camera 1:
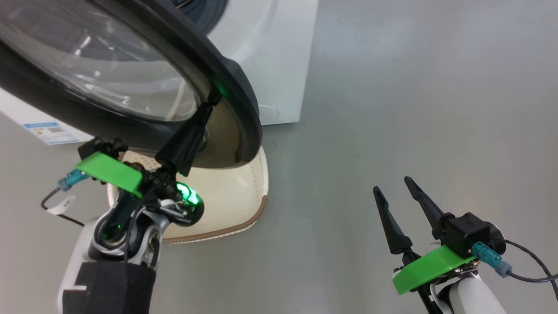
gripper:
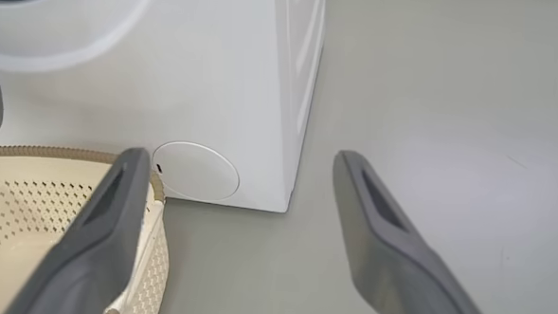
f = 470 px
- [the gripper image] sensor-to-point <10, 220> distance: 535 millimetres
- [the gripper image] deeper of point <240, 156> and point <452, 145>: point <452, 145>
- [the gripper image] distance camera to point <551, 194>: 562 millimetres
